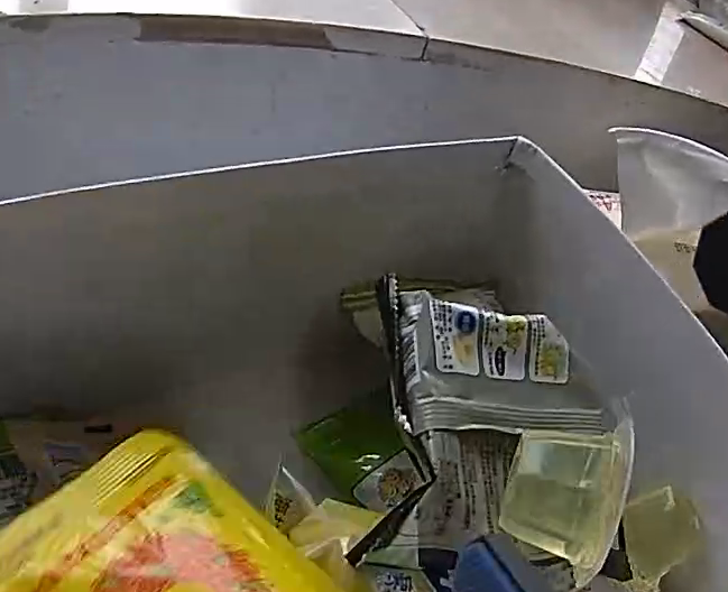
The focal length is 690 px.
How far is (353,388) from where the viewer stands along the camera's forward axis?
311 millimetres

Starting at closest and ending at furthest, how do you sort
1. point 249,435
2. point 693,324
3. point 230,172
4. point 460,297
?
point 230,172 < point 693,324 < point 249,435 < point 460,297

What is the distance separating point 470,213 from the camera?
30.1 cm

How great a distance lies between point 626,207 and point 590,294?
0.08 metres

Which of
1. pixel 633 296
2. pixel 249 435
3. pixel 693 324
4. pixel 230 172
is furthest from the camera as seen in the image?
pixel 249 435

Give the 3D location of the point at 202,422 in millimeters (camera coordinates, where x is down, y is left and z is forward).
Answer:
(53, 67, 279)

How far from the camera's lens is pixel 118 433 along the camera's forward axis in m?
0.25

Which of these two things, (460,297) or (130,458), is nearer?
(130,458)

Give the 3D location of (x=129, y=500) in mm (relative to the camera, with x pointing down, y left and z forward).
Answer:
(57, 64, 178)

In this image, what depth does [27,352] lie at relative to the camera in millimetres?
220

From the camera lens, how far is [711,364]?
235mm

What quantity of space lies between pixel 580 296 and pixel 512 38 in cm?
16.7

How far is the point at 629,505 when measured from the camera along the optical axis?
0.24 m

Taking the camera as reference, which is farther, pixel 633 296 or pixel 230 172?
pixel 633 296

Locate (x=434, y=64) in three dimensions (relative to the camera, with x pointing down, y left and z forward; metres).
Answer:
(-0.117, -0.040, 0.339)

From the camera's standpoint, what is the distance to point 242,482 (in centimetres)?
26.7

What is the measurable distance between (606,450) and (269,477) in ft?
0.46

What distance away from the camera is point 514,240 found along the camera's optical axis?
1.016ft

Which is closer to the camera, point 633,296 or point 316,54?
point 633,296

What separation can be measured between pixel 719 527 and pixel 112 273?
244 millimetres

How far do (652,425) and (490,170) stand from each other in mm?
124

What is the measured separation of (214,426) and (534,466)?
14.5 centimetres

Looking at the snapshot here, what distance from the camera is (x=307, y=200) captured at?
244 millimetres
